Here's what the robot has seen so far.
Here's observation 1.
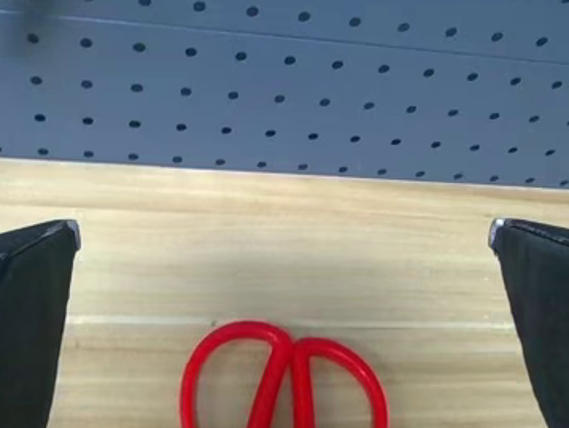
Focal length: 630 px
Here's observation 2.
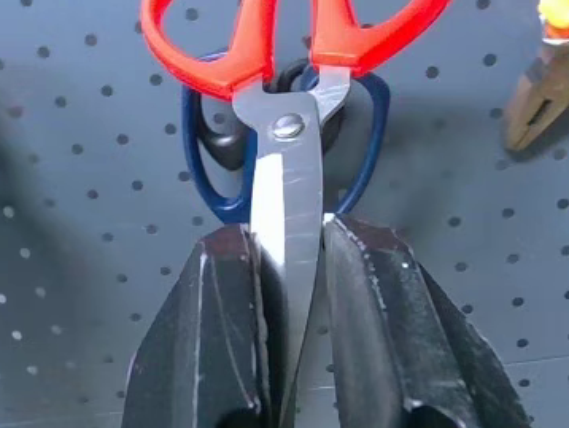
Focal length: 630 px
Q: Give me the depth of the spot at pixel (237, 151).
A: Approximately 27.7 centimeters
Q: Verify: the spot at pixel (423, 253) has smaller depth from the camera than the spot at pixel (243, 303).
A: No
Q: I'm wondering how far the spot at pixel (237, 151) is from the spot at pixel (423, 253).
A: Approximately 10.4 centimeters
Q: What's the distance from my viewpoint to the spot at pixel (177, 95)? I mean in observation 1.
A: Approximately 30.8 centimeters
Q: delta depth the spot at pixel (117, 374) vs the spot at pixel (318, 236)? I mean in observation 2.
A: Approximately 25.6 centimeters
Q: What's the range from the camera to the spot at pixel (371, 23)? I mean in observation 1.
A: Approximately 29.0 centimeters
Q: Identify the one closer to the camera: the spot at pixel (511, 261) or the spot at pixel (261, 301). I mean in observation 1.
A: The spot at pixel (511, 261)
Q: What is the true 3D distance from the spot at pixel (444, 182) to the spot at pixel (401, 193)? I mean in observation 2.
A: Approximately 2.0 centimeters
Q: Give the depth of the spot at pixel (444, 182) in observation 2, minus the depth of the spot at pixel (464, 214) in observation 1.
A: -7.3 centimeters
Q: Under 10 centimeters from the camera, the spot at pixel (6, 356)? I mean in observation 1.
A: Yes
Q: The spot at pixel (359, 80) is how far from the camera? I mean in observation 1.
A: Approximately 31.7 centimeters
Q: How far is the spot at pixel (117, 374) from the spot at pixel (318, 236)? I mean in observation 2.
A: Approximately 28.9 centimeters
